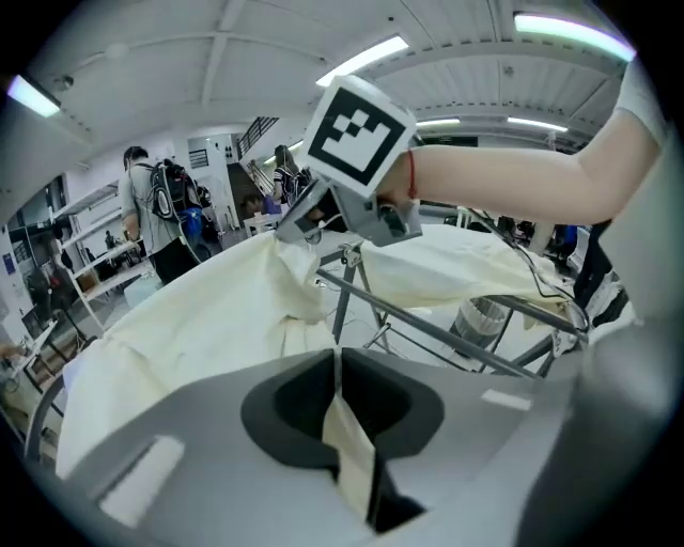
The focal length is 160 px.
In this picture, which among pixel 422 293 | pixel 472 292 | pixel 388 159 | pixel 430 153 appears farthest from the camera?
pixel 422 293

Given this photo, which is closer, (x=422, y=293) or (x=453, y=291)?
(x=453, y=291)

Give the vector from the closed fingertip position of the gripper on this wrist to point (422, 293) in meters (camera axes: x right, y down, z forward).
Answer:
(0.147, -0.009, 0.158)

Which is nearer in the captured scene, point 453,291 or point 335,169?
point 335,169

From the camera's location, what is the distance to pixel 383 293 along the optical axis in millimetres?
326

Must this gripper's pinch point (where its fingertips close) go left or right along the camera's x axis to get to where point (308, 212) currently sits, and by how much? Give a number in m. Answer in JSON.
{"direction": "left", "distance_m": 0.036}

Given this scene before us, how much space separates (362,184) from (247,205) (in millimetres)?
2510

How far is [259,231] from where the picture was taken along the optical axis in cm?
188.7

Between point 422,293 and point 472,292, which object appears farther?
point 422,293

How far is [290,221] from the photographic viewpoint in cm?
17.2

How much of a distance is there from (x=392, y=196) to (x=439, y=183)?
49mm

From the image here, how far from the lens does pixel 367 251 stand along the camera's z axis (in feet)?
1.103

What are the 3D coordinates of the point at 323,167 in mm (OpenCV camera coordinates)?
(-9, -70, 101)

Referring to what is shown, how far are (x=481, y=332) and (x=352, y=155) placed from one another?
1178mm

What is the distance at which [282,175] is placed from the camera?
1831 mm

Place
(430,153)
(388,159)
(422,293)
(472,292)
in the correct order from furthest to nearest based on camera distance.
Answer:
(422,293)
(472,292)
(430,153)
(388,159)

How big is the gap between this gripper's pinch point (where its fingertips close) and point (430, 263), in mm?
239

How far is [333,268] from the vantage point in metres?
2.116

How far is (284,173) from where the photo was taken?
5.953ft

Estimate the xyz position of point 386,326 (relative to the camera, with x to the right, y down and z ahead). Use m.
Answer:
(0.198, 0.229, 0.604)

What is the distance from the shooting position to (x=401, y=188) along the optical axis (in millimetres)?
144

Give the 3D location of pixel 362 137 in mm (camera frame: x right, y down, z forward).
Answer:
(17, -84, 86)

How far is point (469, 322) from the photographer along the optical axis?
2.659 ft

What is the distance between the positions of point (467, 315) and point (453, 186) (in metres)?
1.067

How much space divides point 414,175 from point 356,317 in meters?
1.273

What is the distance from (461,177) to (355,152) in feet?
0.353
